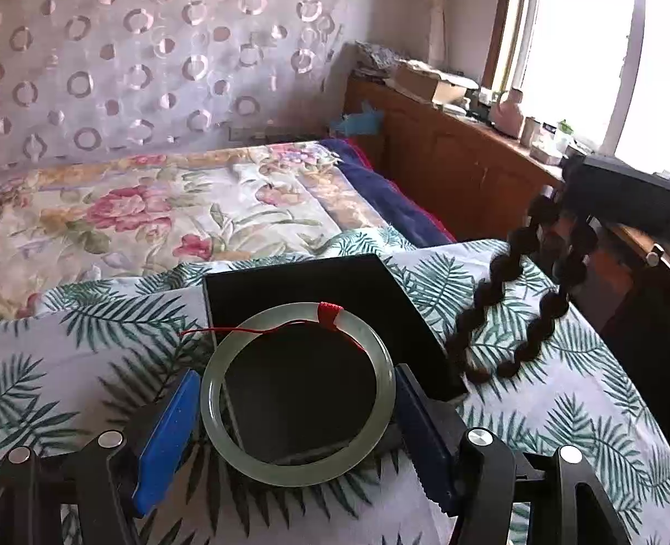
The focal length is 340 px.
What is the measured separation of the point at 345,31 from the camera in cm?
171.3

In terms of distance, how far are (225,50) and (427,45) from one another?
1.171m

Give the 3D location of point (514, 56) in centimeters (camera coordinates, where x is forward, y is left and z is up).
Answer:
(145.6, -106.9, 123.4)

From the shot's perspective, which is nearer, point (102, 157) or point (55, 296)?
point (55, 296)

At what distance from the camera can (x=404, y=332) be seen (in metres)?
0.222

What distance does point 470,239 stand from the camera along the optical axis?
1.493 metres

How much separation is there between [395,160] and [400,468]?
1.797 m

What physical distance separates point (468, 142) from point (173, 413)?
61.72 inches

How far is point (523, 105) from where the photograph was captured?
130.6 centimetres

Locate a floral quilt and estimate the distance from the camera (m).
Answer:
[142, 218], 0.792 m

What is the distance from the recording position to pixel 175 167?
3.460 feet

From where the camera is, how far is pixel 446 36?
1634 millimetres

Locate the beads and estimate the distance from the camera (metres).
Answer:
(522,306), 0.332 metres

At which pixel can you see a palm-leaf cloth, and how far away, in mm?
(21, 405), 146 mm

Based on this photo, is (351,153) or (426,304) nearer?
(426,304)

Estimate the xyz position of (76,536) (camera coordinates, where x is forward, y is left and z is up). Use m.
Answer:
(0.103, 0.141, -0.151)

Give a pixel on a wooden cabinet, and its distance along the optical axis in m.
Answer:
(461,169), 1.439 m

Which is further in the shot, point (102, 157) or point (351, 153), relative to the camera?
point (102, 157)

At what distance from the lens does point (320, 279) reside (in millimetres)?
238

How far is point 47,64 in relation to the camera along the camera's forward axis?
3.245 ft

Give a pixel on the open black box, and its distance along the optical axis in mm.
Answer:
[412,312], 216 mm

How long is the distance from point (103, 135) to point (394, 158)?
162.6 centimetres

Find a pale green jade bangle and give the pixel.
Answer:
(213, 407)
